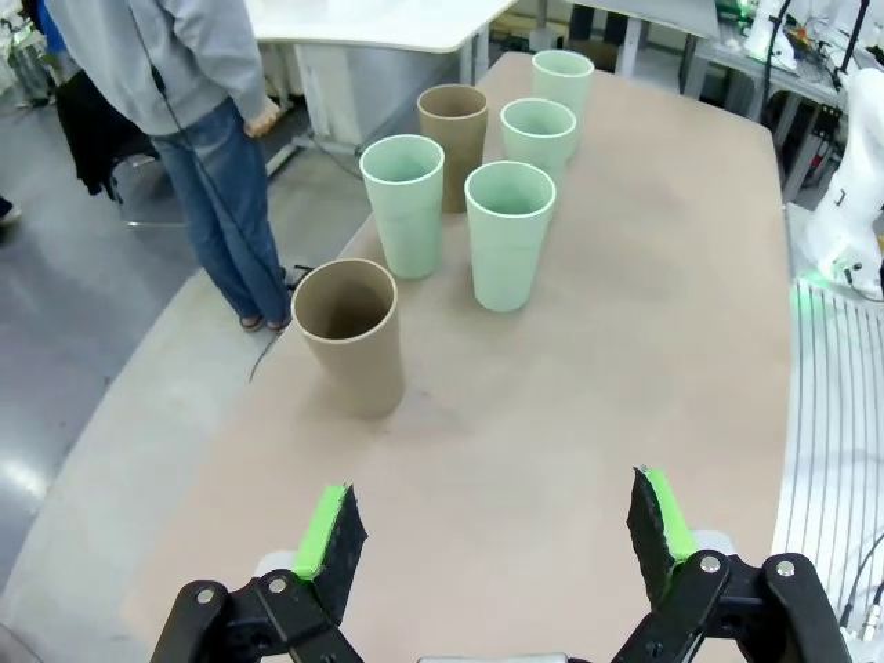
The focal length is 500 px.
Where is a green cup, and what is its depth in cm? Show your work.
Position in the image: (401, 166)
Opposite edges: (372, 206), (439, 206)
Span in the image = 439 − 372 = 67 px
True span ≈ 7.3 cm
Depth = focal length × true span / span in the image = 500 × 7.3 / 67 = 54.5 cm
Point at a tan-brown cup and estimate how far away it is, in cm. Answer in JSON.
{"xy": [452, 111], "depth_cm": 60.8}
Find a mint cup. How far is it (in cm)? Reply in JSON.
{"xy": [539, 116], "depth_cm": 57.9}
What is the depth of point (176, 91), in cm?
85.4
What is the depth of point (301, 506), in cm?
46.3
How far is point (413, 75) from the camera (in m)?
2.485
